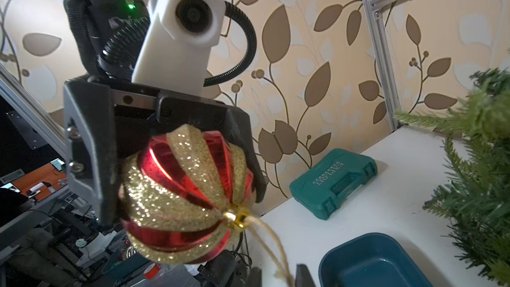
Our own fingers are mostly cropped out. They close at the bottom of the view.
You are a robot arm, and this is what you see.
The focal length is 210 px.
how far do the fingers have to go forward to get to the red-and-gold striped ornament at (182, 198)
1.3cm.
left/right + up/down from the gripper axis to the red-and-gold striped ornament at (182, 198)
Left 4.1cm / up 3.3cm.
